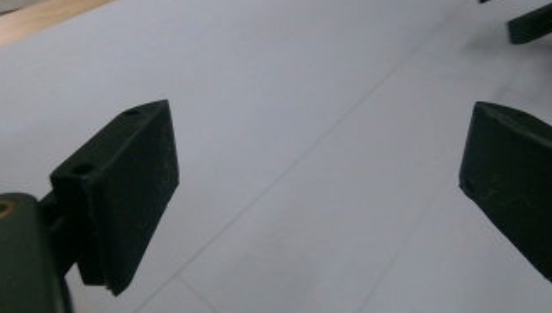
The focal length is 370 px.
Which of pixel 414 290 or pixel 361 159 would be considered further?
pixel 361 159

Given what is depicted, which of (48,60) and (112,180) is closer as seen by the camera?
(112,180)

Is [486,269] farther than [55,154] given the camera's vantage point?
No

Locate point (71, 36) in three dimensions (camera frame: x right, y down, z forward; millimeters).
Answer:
(-201, -119, 372)

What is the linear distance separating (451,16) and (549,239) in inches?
16.10

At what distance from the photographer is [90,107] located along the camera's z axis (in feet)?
0.99

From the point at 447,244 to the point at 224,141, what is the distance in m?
0.17

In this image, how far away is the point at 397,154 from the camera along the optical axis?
273 mm

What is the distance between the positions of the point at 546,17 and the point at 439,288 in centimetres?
23.9

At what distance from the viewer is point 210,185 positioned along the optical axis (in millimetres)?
252

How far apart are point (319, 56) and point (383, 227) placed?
0.619 feet

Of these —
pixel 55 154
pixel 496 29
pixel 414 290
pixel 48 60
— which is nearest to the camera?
pixel 414 290

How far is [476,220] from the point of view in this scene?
0.24 metres

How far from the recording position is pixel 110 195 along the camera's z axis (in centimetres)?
7.2

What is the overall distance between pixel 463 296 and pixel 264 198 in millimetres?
132

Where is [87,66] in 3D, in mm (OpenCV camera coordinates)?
(-170, -81, 339)

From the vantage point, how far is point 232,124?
291 mm

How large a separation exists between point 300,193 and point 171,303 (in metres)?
0.10

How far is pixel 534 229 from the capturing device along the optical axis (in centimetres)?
7.6

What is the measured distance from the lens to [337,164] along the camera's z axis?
266mm

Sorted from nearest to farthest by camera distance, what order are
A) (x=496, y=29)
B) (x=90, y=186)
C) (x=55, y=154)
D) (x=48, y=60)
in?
(x=90, y=186), (x=55, y=154), (x=48, y=60), (x=496, y=29)

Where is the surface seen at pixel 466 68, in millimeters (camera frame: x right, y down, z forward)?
(186, -86, 347)

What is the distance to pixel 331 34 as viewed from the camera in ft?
1.24
